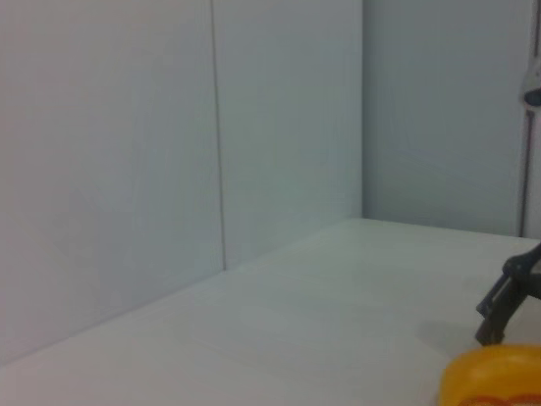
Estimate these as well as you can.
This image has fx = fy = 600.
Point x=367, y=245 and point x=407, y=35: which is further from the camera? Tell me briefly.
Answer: Probably point x=407, y=35.
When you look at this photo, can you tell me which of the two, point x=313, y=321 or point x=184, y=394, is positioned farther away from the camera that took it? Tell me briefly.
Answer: Probably point x=313, y=321.
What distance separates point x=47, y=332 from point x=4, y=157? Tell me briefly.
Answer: About 16.8 cm.
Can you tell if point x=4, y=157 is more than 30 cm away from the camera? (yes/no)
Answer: Yes
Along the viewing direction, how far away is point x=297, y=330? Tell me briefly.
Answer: It's roughly 57.7 cm from the lens.
